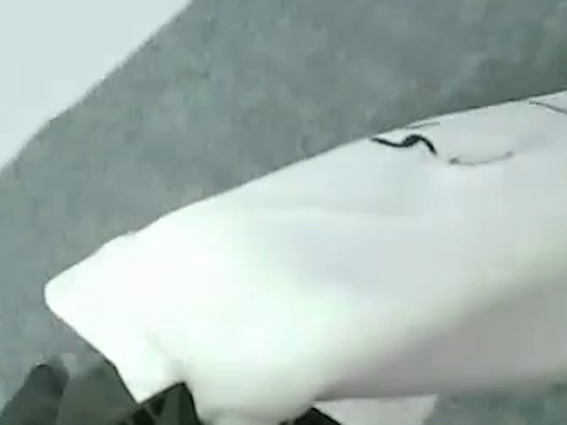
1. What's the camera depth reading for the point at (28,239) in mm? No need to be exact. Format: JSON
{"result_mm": 463}
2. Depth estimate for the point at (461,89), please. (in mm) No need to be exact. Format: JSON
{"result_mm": 378}
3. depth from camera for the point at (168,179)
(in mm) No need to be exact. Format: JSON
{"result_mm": 433}
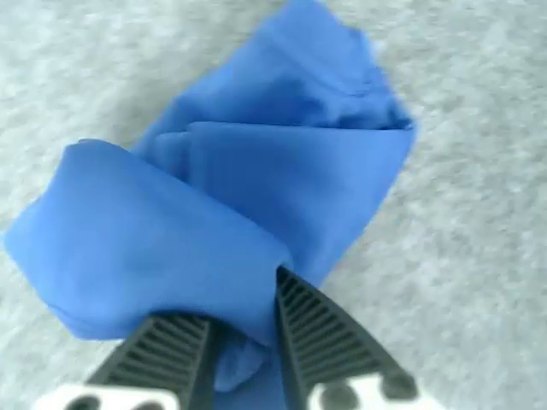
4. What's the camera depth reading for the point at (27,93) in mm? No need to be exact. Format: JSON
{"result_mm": 216}
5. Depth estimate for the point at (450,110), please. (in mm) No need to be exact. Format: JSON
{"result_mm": 198}
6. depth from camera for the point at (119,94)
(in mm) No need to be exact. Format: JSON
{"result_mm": 212}
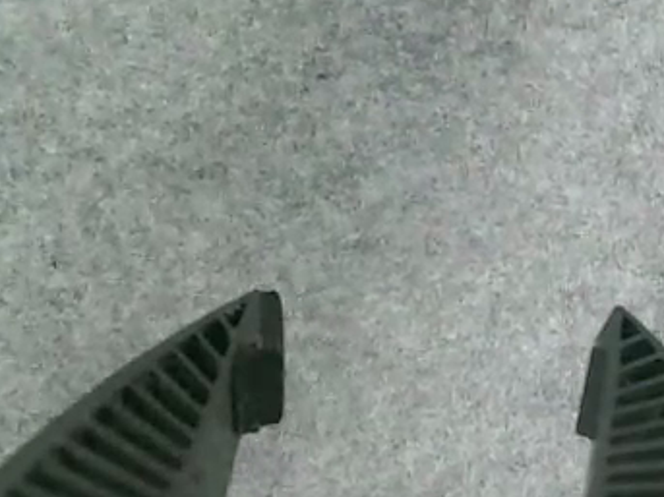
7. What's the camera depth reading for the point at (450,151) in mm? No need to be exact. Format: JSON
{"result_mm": 321}
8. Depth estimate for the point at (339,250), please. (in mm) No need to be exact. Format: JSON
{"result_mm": 312}
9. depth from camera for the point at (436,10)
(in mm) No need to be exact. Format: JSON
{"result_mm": 319}
